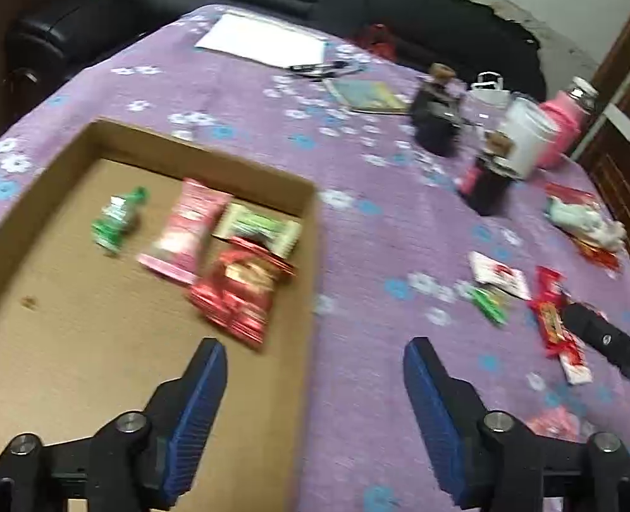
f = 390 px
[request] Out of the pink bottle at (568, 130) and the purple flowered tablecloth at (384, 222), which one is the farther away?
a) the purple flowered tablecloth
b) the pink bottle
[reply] b) the pink bottle
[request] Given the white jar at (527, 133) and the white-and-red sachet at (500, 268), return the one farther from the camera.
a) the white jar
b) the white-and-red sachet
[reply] a) the white jar
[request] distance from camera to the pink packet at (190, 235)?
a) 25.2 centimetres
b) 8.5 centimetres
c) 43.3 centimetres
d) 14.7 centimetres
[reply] a) 25.2 centimetres
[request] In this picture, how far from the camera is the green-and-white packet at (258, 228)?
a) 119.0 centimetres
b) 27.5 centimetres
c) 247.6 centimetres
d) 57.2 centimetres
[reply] b) 27.5 centimetres
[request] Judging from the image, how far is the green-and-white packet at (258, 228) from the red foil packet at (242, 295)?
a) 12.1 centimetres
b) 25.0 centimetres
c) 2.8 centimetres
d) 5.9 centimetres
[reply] d) 5.9 centimetres
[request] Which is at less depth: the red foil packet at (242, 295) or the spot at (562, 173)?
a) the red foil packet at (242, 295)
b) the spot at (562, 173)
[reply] a) the red foil packet at (242, 295)
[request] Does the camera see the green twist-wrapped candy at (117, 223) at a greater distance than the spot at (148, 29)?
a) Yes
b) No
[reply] b) No
